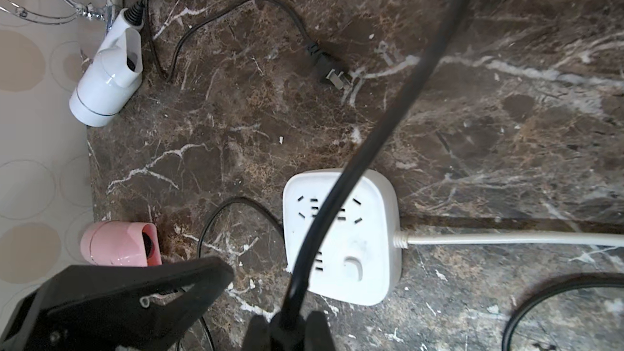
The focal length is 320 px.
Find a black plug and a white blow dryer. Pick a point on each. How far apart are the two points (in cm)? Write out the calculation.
Black plug: pixel (333, 72), depth ≈ 26.0 cm
White blow dryer: pixel (110, 80), depth ≈ 43.8 cm
Difference across the image ≈ 28.2 cm
Depth difference = 43.8 - 26.0 = 17.8 cm
Distance = √(difference across the image² + depth difference²) = √(28.2² + 17.8²) = 33.3 cm
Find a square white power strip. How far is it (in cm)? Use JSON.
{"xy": [355, 275], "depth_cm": 24.4}
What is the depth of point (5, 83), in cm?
58.6
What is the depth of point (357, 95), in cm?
27.2
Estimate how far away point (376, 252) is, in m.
0.236
